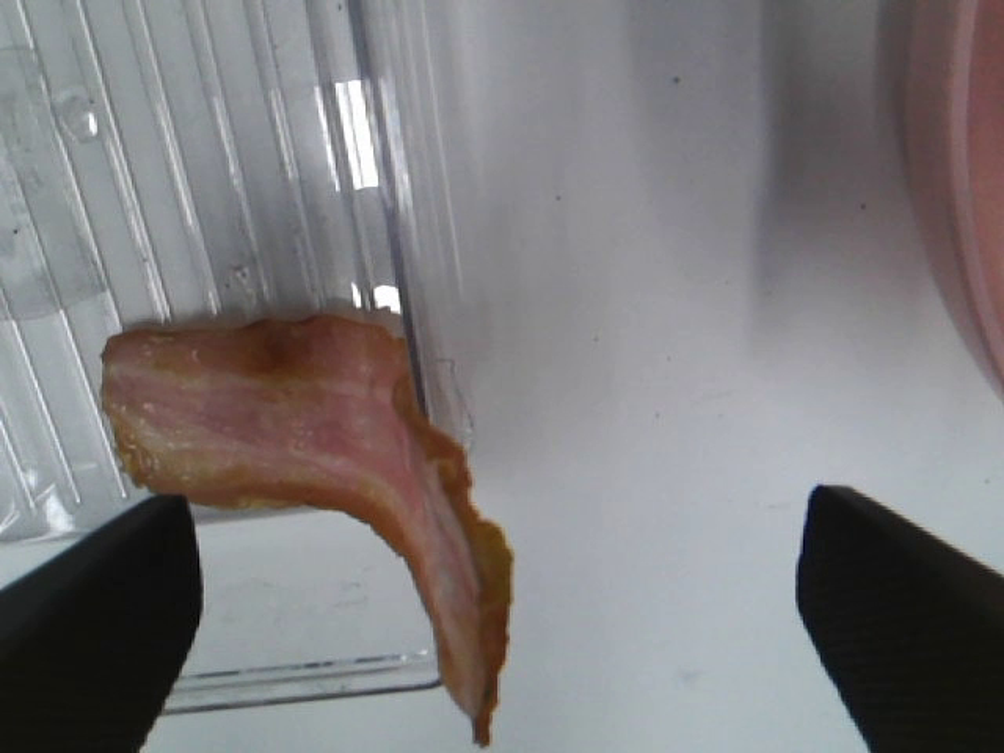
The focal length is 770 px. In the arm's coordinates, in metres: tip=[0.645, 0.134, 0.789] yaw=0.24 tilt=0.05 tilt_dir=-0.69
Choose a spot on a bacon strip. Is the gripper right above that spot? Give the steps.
Bacon strip: at (300, 414)
Spot straight below the gripper: (498, 545)
Error right in the picture: about -0.040 m
Error up in the picture: about -0.006 m, ignoring height (the point only appears above the landing spot because of the viewpoint)
Picture right, in the arm's axes = (cos(yaw), sin(yaw)) = (cos(0.24), sin(0.24)) = (0.971, 0.238)
Picture up, in the arm's axes = (-sin(yaw), cos(yaw)) = (-0.238, 0.971)
Move = error right * picture right + error up * picture up = -0.040 * (0.971, 0.238) + (-0.006) * (-0.238, 0.971) = (-0.037, -0.015) m
Target = tip + move = (0.645, 0.134) + (-0.037, -0.015) = (0.608, 0.119) m
Distance to move = sqrt((-0.037)^2 + (-0.015)^2) = 0.040 m
Lined up (within 0.02 m)? 0.040 >= 0.02, so no
